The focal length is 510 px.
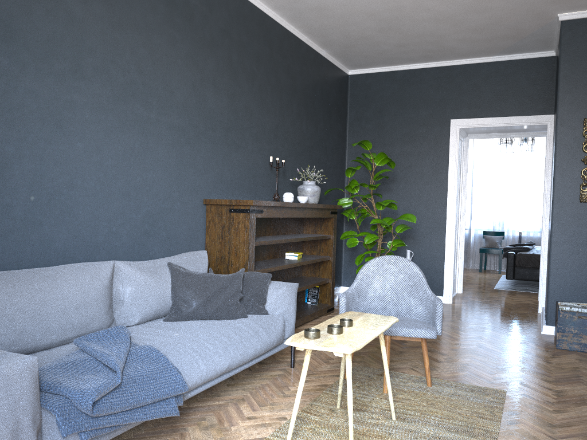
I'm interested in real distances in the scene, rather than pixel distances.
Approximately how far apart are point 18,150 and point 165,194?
3.78 feet

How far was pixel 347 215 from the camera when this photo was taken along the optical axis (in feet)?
19.6

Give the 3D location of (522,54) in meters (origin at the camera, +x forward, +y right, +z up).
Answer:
(5.90, 2.66, 2.02)

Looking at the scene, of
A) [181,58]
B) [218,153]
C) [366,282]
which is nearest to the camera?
[366,282]

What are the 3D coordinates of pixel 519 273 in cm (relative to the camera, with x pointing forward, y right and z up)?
(756, 336, -68)

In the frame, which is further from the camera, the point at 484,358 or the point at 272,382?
the point at 484,358

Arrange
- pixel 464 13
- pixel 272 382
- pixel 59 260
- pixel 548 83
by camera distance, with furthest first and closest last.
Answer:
1. pixel 548 83
2. pixel 464 13
3. pixel 272 382
4. pixel 59 260

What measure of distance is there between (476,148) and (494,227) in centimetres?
166

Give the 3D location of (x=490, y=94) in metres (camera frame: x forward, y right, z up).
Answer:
(6.09, 2.36, 1.60)

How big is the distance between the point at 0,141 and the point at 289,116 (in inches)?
127

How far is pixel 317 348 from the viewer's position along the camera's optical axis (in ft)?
6.95

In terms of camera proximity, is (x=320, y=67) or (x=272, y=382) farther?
(x=320, y=67)

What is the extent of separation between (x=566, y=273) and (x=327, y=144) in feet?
9.86

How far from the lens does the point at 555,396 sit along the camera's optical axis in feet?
10.3

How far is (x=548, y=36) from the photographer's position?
5.31 meters

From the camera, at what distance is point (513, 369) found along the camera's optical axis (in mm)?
3671

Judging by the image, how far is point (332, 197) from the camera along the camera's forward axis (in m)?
6.53

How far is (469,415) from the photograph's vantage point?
2.80 m

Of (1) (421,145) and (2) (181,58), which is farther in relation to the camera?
(1) (421,145)

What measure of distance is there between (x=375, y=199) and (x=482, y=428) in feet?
14.2

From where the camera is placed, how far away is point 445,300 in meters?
6.32

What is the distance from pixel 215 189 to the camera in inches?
164

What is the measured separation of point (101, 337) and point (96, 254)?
909 millimetres
